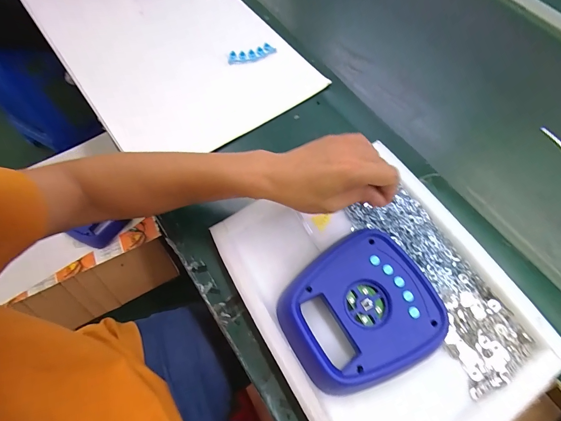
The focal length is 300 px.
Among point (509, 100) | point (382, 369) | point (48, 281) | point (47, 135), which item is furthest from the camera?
point (47, 135)

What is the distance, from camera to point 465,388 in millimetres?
345

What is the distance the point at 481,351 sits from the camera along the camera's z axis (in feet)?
1.18

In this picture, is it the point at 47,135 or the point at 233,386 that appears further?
the point at 47,135

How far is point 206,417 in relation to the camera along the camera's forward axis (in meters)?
0.49

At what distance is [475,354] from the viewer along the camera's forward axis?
359 mm

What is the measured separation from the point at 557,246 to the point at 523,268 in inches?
2.77

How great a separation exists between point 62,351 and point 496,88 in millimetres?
855

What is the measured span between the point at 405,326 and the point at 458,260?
0.13 metres

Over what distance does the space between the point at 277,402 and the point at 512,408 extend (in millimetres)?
252

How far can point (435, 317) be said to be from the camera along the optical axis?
1.116ft

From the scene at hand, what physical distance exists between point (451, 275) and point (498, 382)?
124 mm

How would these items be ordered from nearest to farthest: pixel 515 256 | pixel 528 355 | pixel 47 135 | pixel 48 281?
pixel 528 355 → pixel 515 256 → pixel 48 281 → pixel 47 135

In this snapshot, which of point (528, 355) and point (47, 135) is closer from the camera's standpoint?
point (528, 355)

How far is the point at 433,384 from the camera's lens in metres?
0.35

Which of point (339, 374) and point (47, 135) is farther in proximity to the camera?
point (47, 135)

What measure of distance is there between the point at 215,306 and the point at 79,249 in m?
0.63

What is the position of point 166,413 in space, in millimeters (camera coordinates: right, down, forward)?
(-157, 281, 419)

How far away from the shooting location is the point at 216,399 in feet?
1.64

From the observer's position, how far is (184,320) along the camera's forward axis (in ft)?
1.77

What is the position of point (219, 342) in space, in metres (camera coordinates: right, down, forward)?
(-0.108, 0.233, 0.535)

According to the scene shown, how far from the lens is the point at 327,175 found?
12.28 inches

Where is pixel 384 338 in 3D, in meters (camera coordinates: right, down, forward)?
(0.115, 0.141, 0.332)
